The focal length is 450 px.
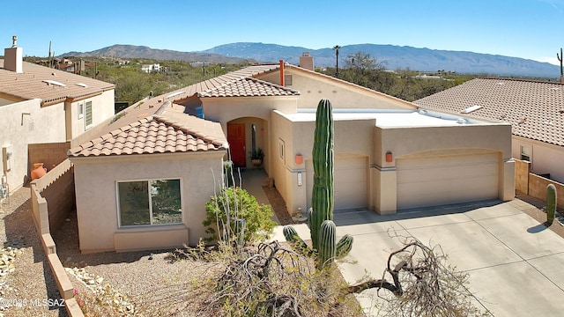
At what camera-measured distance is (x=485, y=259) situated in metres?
14.8

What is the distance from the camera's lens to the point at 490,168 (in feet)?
67.8

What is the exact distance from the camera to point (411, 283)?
22.4 ft

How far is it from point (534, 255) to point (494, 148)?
6.38 metres

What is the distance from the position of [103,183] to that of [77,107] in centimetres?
1522

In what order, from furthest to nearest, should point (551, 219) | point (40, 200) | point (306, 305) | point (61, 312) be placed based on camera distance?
point (551, 219)
point (40, 200)
point (61, 312)
point (306, 305)

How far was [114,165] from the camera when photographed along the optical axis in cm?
1437

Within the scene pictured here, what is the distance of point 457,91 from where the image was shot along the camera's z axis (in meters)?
37.3

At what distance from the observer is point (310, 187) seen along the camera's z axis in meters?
19.1

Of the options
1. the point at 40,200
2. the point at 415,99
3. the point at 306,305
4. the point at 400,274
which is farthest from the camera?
the point at 415,99

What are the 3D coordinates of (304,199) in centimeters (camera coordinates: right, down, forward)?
(94, 171, 1889)

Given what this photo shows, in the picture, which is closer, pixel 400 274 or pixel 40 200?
pixel 400 274

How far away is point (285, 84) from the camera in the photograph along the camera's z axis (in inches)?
1012

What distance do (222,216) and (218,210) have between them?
1.04 feet

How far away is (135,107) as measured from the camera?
32188mm

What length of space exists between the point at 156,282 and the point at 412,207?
40.1ft

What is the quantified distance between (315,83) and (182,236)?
564 inches

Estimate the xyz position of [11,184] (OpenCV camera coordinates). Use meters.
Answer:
(-11.36, 1.09, 19.00)

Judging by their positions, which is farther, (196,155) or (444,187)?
(444,187)

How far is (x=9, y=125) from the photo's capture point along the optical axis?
62.1 ft

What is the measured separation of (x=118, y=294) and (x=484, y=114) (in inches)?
993

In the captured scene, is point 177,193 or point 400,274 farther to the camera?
point 177,193

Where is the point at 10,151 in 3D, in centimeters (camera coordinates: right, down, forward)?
(-1117, -31, 1861)
